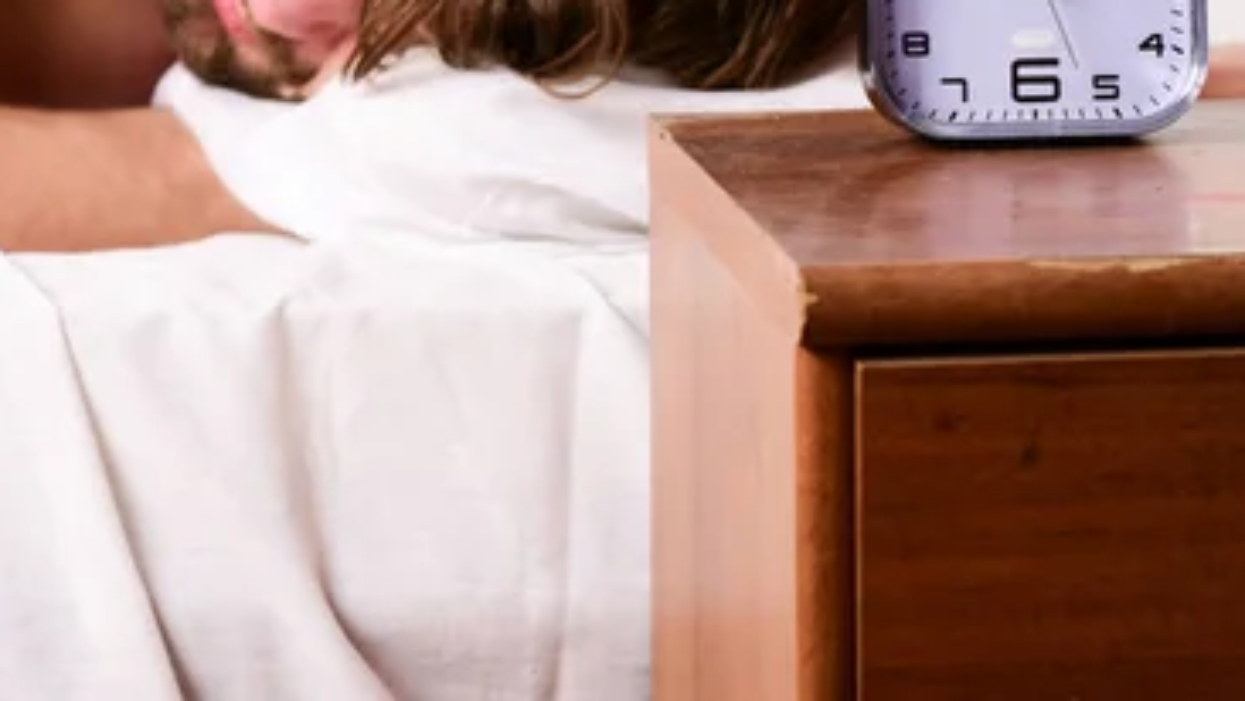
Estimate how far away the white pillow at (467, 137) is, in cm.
206.6
